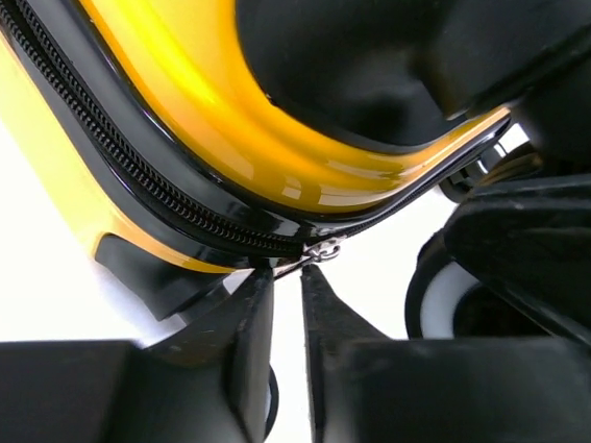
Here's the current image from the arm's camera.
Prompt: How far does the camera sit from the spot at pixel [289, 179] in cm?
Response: Around 11.4 cm.

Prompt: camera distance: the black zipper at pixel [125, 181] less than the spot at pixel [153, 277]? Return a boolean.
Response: true

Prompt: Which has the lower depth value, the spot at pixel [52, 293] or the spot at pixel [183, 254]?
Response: The spot at pixel [183, 254] is closer.

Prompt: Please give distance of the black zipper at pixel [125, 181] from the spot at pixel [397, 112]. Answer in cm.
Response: Best guess: 8.0 cm.

